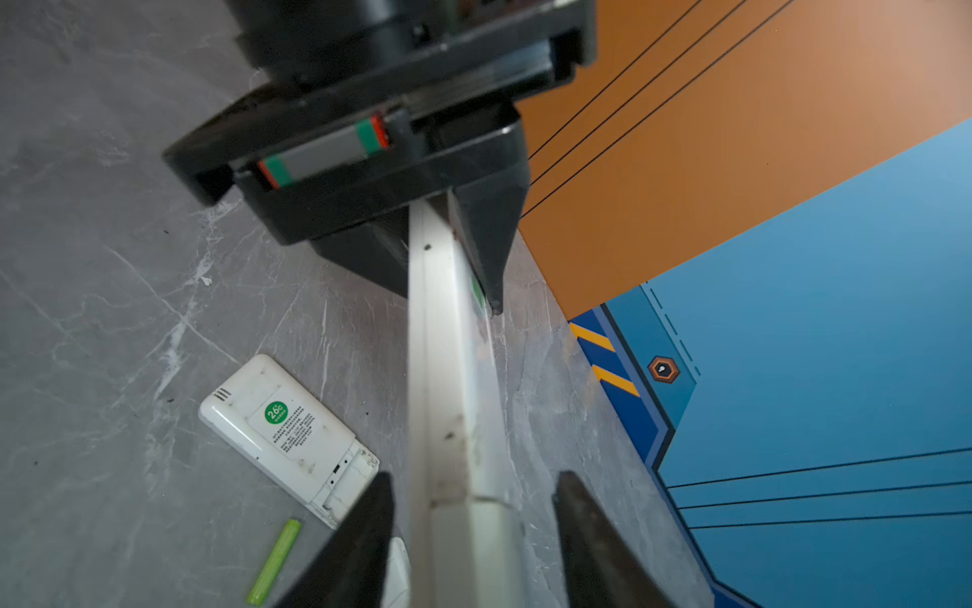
Are the gripper fingertips closer than 6 cm to the raised remote at column 447, row 394?
(A) No
(B) Yes
=> B
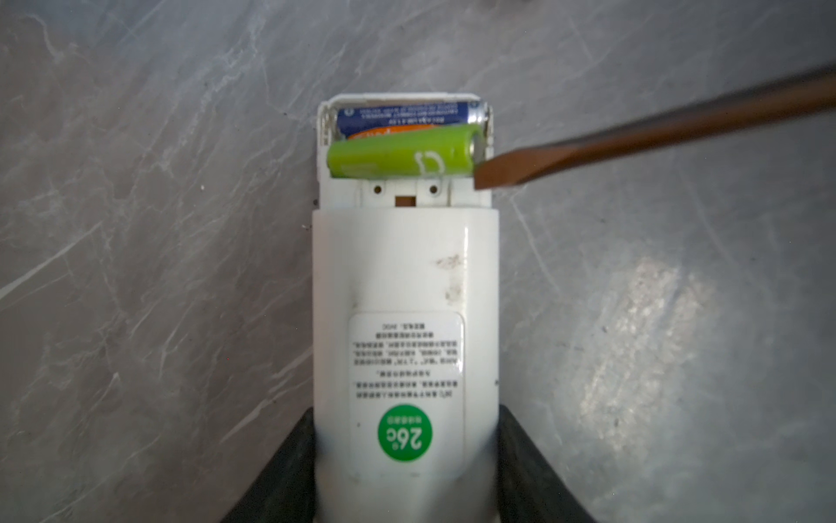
Are the gripper fingertips closer than 9 cm to the glossy white remote control at column 405, row 271?
(A) No
(B) Yes
=> B
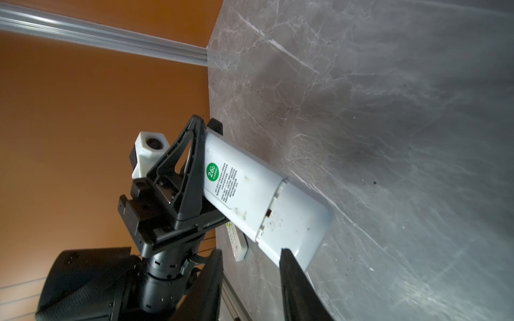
Are the gripper fingertips closer than 20 cm to the green sticker at column 213, row 172?
(A) No
(B) Yes
=> B
